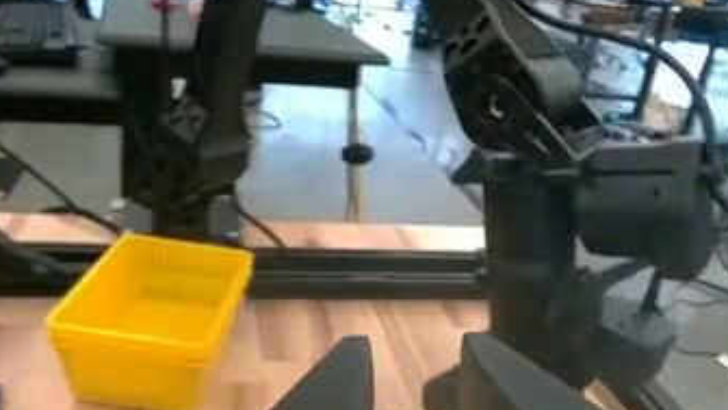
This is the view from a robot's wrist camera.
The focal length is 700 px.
### Compare pixel (250,231) with pixel (241,267): which one is closer to the camera?
pixel (241,267)

### Compare pixel (313,81) with pixel (250,42): which one is closer to the camera?
pixel (250,42)

### Compare pixel (722,87) with pixel (267,346): which one is closer to the camera?
pixel (267,346)

